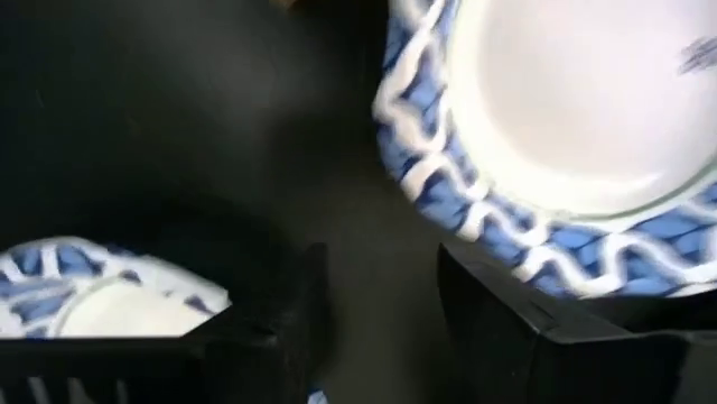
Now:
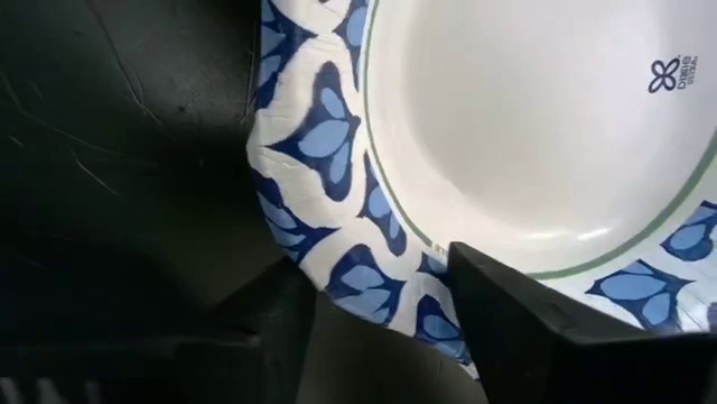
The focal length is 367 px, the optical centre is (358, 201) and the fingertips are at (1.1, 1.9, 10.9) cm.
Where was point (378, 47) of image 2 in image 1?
[460, 43]
